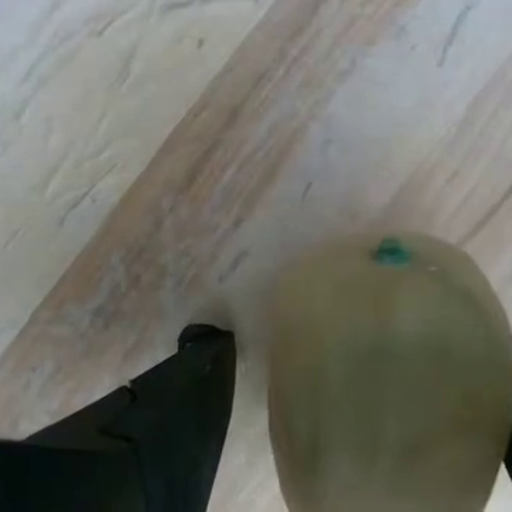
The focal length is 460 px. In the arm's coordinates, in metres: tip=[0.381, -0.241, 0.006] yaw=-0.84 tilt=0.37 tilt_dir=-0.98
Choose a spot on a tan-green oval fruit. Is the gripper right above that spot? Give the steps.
Tan-green oval fruit: pixel (394, 377)
Where the gripper would land: (347, 340)
Error right in the picture: about -0.008 m, after correcting for the viewing angle (in raw pixels, the point is right of the landing spot)
Error up in the picture: about 0.014 m, after correcting for the viewing angle (in raw pixels, the point is below the landing spot)
Picture right, in the arm's axes = (cos(yaw), sin(yaw)) = (cos(-0.84), sin(-0.84)) = (0.667, -0.745)
Picture up, in the arm's axes = (-sin(yaw), cos(yaw)) = (0.745, 0.667)
Move = error right * picture right + error up * picture up = -0.008 * (0.667, -0.745) + 0.014 * (0.745, 0.667) = (0.005, 0.015) m
Goal = tip + move = (0.381, -0.241) + (0.005, 0.015) = (0.386, -0.226) m
Length of the move = sqrt(0.005^2 + 0.015^2) = 0.016 m
Lined up (within 0.02 m)? 0.016 < 0.02, so yes
